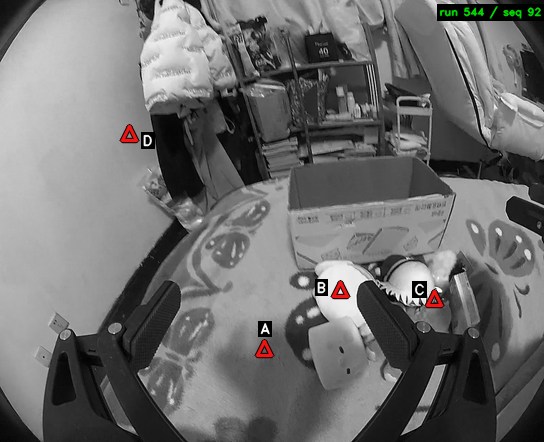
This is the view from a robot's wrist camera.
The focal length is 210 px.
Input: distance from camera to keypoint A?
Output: 239 mm.
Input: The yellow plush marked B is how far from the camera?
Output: 239 mm.
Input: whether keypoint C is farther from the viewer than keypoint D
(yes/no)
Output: No.
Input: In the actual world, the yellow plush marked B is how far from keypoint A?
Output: 125 mm.
